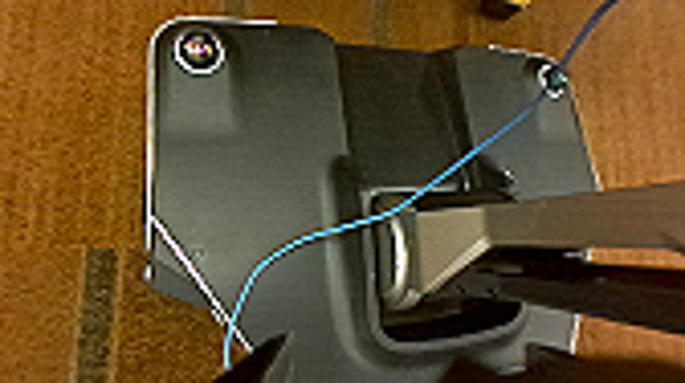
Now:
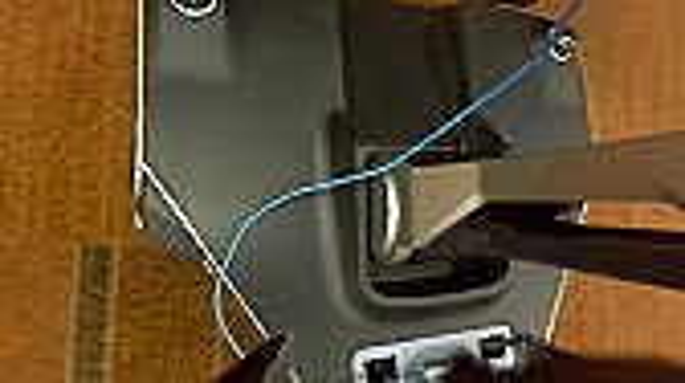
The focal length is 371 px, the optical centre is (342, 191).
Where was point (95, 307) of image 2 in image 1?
[100, 311]
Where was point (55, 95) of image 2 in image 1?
[66, 104]
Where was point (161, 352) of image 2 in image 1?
[165, 358]
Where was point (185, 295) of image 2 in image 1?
hidden
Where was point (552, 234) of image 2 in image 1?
moved
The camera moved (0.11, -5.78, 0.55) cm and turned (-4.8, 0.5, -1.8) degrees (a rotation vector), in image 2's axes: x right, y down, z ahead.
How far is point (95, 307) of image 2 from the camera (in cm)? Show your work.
Match in image 1: (100, 311)
Lens distortion: small
With the camera's turn undone = (100, 311) rotated by (4.8, -0.5, 1.8) degrees = (98, 271)
Shift in y = 271 - 307 = -36 px
Pixels from centre = 271 - 191 = 80 px
Depth = (focal length * move down - pixels from centre * move ahead) / shift = (371 * (-5.78) - 80 * 0.55) / (-36) = (-2144.38 - 44) / (-36) = -2188.38 / (-36) = 60.8 cm
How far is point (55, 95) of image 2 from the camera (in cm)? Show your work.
Match in image 1: (66, 104)
Lens distortion: small
With the camera's turn undone = (66, 104) rotated by (4.8, -0.5, 1.8) degrees = (57, 61)
Shift in y = 61 - 95 = -34 px
Pixels from centre = 61 - 191 = -130 px
Depth = (focal length * move down - pixels from centre * move ahead) / shift = (371 * (-5.78) - (-130) * 0.55) / (-34) = (-2144.38 - (-71.5)) / (-34) = -2072.88 / (-34) = 61.0 cm
